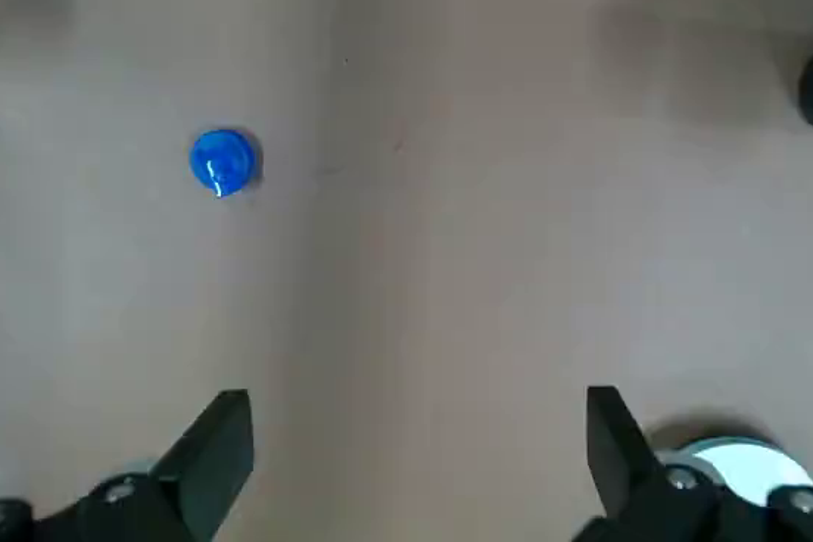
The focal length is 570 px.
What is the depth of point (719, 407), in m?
0.600
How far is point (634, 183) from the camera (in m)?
0.570
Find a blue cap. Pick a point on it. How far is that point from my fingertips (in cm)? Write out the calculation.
Where the fingertips would meet: pixel (424, 390), depth ~ 15.6 cm
Blue cap: pixel (223, 162), depth ~ 54.5 cm
Forward = object depth - fingertip depth = 54.5 - 15.6 = 38.9 cm
Right of the fingertips ~ -21.4 cm
Down from the fingertips ~ -8.2 cm
Straight-line distance = sqrt(forward**2 + right**2 + down**2) = sqrt(38.9**2 + (-21.4)**2 + (-8.2)**2) = 45.1 cm
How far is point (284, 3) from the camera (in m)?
0.560
